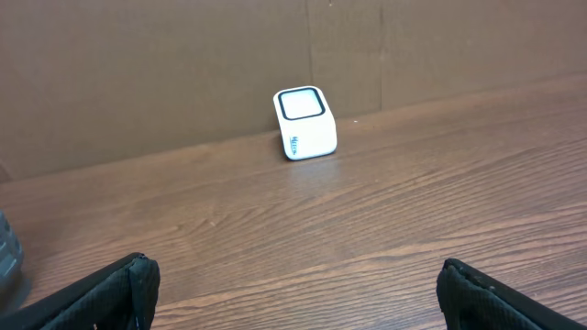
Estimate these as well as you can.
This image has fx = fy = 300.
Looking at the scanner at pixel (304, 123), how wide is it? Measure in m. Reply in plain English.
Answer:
0.090 m wide.
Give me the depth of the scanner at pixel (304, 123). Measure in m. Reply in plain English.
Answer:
Around 0.487 m.
